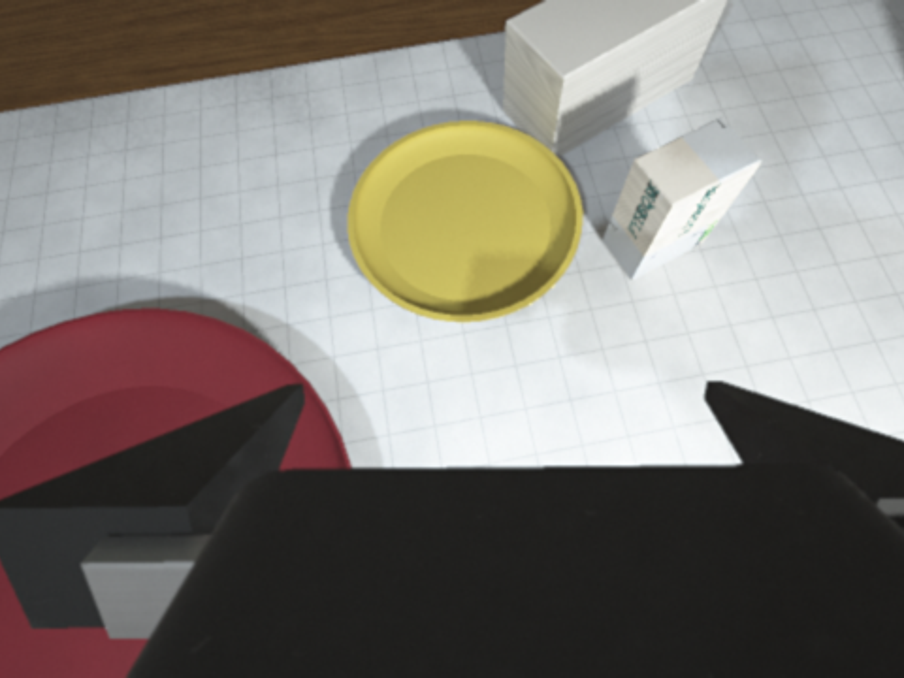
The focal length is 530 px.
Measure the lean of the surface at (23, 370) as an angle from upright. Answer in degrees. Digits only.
60
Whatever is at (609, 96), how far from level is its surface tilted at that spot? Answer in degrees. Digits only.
90
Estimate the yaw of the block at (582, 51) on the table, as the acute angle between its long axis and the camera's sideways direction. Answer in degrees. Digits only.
33
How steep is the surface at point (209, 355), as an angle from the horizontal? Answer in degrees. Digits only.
25
